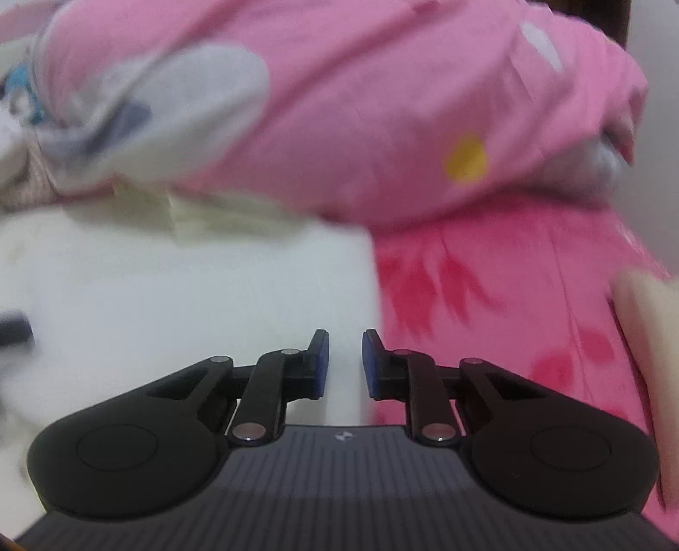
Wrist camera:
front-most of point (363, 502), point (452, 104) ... Point (363, 502).
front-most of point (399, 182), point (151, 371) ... Point (151, 371).
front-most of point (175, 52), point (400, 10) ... Point (175, 52).
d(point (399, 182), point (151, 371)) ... 8.9 in.
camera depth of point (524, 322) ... 9.5 in.
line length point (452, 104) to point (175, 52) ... 9.4 in.
